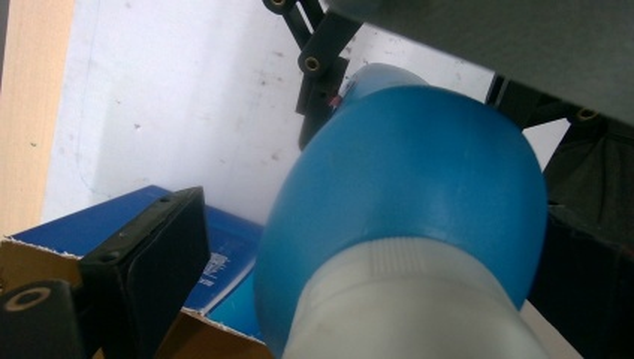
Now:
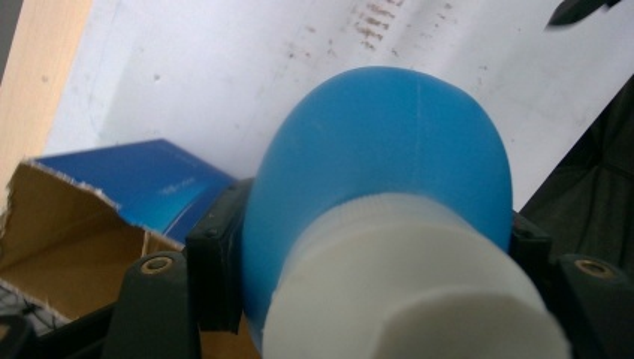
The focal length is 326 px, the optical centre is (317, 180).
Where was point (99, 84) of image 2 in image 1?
[84, 142]
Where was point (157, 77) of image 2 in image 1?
[137, 125]
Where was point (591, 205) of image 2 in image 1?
[604, 180]
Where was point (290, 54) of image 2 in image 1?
[262, 82]
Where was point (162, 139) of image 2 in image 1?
[151, 186]
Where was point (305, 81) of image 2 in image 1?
[282, 106]
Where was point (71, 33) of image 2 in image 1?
[50, 97]
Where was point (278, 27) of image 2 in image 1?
[246, 57]
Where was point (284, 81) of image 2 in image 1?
[261, 109]
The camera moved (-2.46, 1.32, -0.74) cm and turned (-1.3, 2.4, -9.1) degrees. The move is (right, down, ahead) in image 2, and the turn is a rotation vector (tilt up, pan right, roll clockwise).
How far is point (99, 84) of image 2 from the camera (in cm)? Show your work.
Same point in image 1: (84, 142)
Lens distortion: small
With the camera's turn undone = (84, 142) rotated by (1.3, -2.4, 9.1) degrees = (72, 94)
Parallax in x = 72 - 99 = -27 px
Pixels from centre = 72 - 317 = -245 px
Depth = (focal length × move right - pixels from centre × move ahead) / parallax = (326 × (-2.46) - (-245) × (-0.74)) / (-27) = (-801.96 - 181.3) / (-27) = -983.26 / (-27) = 36.4 cm
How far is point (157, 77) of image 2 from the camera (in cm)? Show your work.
Same point in image 1: (137, 125)
Lens distortion: small
With the camera's turn undone = (137, 125) rotated by (1.3, -2.4, 9.1) degrees = (130, 86)
Parallax in x = 130 - 157 = -27 px
Pixels from centre = 130 - 317 = -187 px
Depth = (focal length × move right - pixels from centre × move ahead) / parallax = (326 × (-2.46) - (-187) × (-0.74)) / (-27) = (-801.96 - 138.38) / (-27) = -940.34 / (-27) = 34.8 cm
